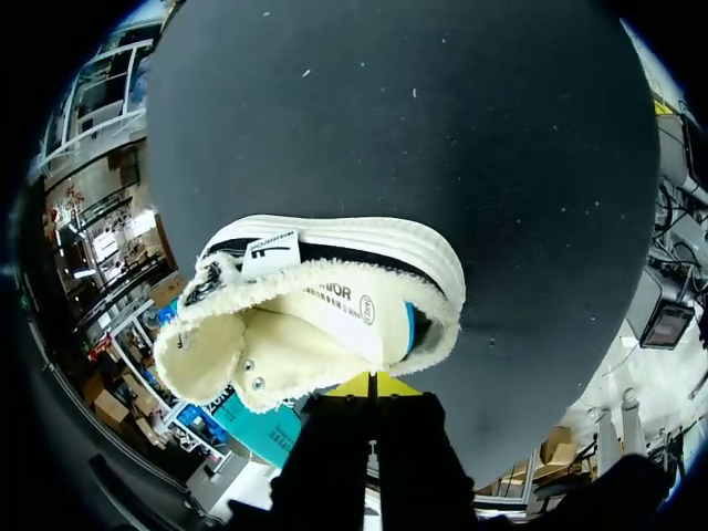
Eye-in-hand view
**Question:** Relative to the camera, is the point at 299,164 nearer than the point at 350,268? Yes or no?
**Answer:** no

**Question:** I'd like the distance from the camera to the point at 283,394. (Unit: centimeters)
**Answer:** roughly 13.2cm

**Question:** Of the point at 465,367 and the point at 488,142, which has the smaller depth?
**Answer:** the point at 488,142

**Question:** Please compute the straight-line distance between the point at 299,164 and the point at 350,268. (Unit: centimeters)
**Answer:** roughly 9.2cm

